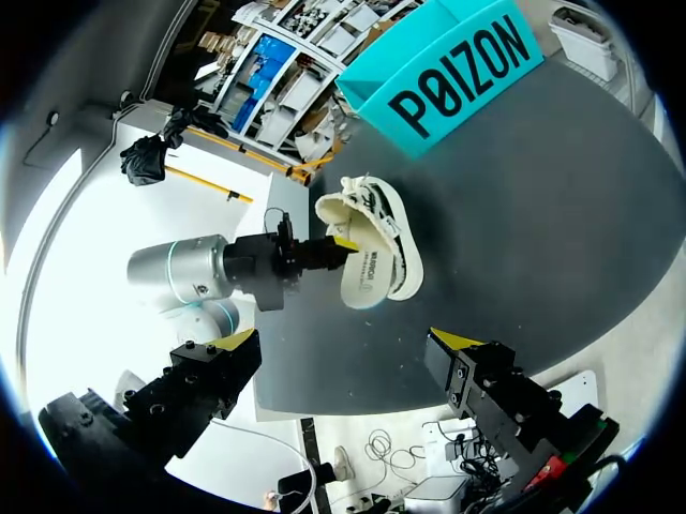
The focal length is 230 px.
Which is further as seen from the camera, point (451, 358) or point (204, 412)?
point (451, 358)

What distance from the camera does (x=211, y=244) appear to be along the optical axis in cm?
27.1

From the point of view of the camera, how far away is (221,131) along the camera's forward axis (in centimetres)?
166.7

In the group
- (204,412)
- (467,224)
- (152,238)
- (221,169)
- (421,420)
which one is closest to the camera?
(204,412)

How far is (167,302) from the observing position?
257mm

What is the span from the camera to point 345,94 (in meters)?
0.380

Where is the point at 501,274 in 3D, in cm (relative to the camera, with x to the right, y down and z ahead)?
(19.1, 2.5, 22.9)

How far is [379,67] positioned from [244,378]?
0.656 m

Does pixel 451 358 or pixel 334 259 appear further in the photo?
pixel 334 259

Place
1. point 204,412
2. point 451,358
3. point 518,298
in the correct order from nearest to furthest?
1. point 204,412
2. point 451,358
3. point 518,298

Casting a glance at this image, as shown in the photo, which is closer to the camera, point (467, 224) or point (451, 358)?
point (451, 358)

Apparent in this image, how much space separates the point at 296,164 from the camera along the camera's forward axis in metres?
2.471

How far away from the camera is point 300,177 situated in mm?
2279

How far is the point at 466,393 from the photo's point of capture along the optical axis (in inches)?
2.50

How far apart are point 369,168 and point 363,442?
59.14 inches

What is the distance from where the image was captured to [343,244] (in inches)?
12.75

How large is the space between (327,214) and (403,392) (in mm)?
294

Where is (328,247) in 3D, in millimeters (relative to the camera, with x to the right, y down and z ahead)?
(-23, -9, 320)

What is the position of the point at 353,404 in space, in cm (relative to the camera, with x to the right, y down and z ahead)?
(1.5, 26.7, 34.1)

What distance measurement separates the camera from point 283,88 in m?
1.785

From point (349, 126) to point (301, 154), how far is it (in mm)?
1030

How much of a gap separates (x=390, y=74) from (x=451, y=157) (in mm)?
335

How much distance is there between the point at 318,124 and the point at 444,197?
2245 mm
